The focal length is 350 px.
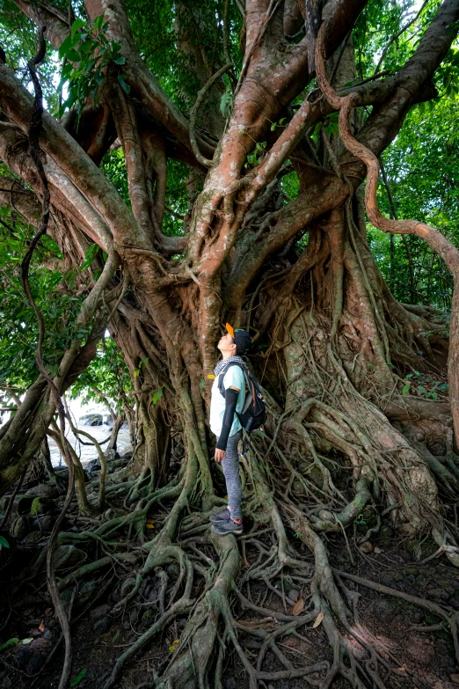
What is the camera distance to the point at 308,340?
3941 mm

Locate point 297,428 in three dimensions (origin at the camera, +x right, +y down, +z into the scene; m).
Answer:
(0.66, 0.81, 3.38)

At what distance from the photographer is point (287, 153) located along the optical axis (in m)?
2.89

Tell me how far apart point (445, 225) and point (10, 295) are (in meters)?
5.90

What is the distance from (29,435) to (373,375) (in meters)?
3.14

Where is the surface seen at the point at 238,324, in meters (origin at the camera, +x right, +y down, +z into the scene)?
(0.10, -0.22, 3.75)

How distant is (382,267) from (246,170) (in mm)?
4348

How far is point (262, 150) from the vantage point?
297 centimetres

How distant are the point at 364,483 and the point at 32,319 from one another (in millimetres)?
3036

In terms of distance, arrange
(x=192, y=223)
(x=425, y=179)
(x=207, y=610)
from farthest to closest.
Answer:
1. (x=425, y=179)
2. (x=192, y=223)
3. (x=207, y=610)

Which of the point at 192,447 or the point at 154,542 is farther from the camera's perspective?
the point at 192,447

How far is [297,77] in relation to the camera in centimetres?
304

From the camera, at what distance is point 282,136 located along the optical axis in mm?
2873

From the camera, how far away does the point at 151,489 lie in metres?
3.55

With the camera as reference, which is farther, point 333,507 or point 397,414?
point 397,414

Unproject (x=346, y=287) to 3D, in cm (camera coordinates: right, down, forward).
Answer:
(134, -66, 403)

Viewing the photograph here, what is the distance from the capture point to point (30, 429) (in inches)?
99.3

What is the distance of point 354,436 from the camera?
10.4 feet

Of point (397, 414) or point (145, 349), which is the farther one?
point (145, 349)

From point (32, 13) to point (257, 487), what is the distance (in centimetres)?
529

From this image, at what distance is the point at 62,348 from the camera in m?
2.72

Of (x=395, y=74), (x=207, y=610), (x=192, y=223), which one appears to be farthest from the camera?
(x=395, y=74)

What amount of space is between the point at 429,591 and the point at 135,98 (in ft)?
15.9
